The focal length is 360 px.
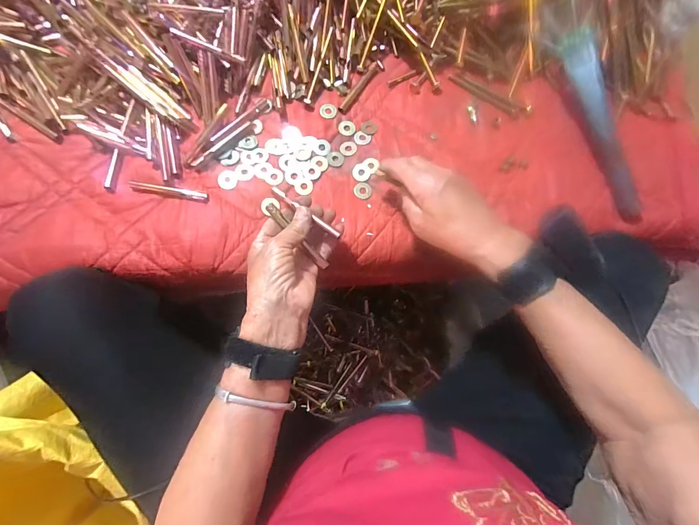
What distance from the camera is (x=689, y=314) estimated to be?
0.885 metres

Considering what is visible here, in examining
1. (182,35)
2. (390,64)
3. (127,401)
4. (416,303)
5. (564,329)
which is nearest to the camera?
(564,329)

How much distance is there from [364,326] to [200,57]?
1.687 feet

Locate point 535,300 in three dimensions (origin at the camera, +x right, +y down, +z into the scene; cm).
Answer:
(16.4, 3.4, 31.4)

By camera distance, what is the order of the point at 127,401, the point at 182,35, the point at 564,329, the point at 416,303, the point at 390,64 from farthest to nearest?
1. the point at 416,303
2. the point at 390,64
3. the point at 182,35
4. the point at 127,401
5. the point at 564,329

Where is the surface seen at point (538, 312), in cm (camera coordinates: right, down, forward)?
(16.7, 4.4, 31.4)

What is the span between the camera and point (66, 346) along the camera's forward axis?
0.344m

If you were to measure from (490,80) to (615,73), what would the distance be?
0.564 feet

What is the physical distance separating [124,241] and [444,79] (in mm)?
461

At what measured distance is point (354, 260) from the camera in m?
0.424

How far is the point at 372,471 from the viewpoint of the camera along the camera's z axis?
31.4 cm

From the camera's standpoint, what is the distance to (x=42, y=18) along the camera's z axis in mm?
445

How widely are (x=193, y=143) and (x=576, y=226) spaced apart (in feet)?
1.382

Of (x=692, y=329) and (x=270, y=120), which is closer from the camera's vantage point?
(x=270, y=120)

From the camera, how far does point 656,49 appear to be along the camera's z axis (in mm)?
528

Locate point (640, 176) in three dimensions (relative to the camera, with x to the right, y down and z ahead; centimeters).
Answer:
(39.7, -11.7, 48.5)

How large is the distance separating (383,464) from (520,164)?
39.8 cm

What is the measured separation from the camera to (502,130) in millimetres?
482

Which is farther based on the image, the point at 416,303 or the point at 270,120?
the point at 416,303

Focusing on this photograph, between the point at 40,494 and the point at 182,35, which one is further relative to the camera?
the point at 40,494

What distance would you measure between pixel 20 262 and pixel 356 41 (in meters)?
0.480

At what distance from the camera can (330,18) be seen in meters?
0.468

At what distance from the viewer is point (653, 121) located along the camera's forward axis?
498 millimetres
